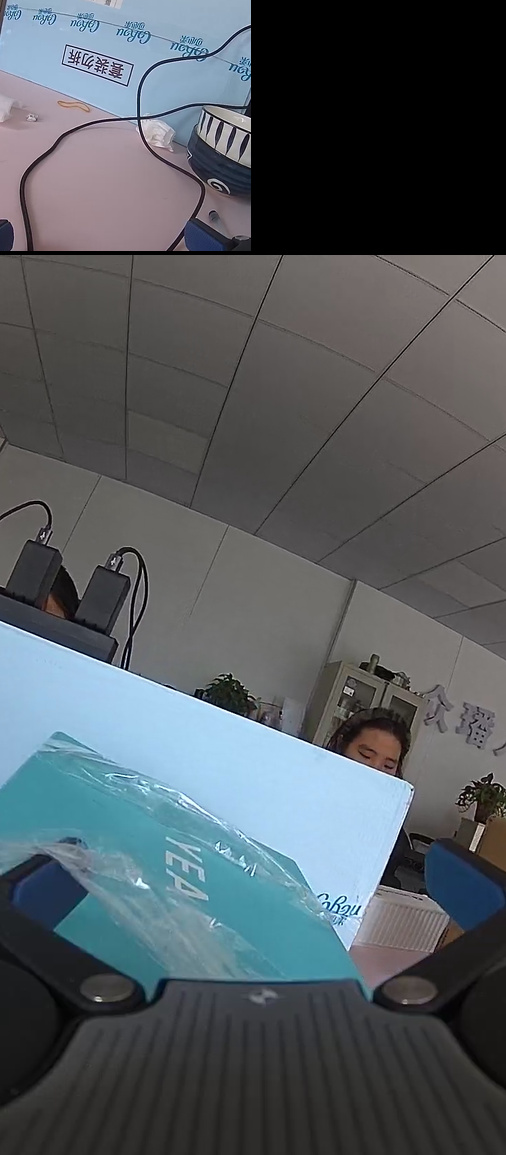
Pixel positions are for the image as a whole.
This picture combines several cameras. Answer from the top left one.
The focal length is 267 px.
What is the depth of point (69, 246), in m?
0.16
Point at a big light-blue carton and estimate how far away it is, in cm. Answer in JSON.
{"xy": [135, 39], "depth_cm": 34.4}
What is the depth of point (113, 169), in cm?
26.0
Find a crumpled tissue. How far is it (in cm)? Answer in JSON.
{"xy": [158, 133], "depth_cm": 32.2}
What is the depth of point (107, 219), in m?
0.20
